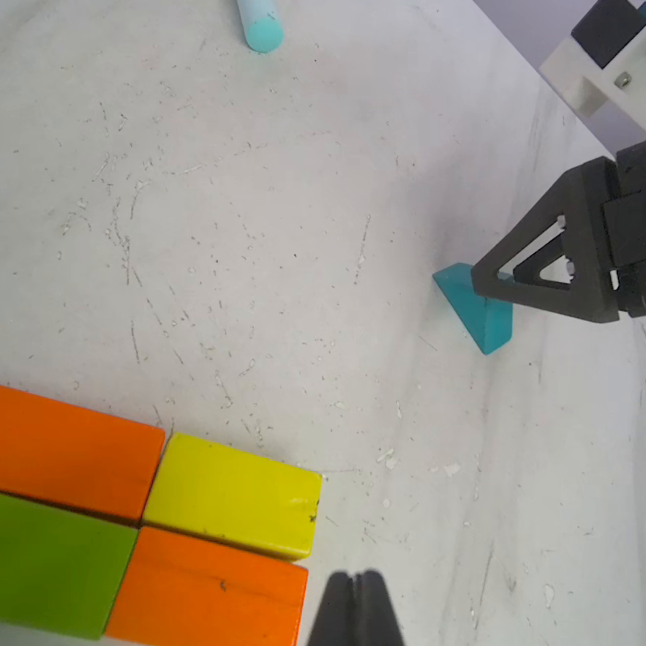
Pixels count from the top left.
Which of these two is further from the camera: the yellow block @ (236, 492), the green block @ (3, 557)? the yellow block
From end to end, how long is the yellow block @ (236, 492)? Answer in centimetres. 5.9 centimetres
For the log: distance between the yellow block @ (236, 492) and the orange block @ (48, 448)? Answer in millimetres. 63 millimetres
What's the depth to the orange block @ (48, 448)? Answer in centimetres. 16.2 centimetres
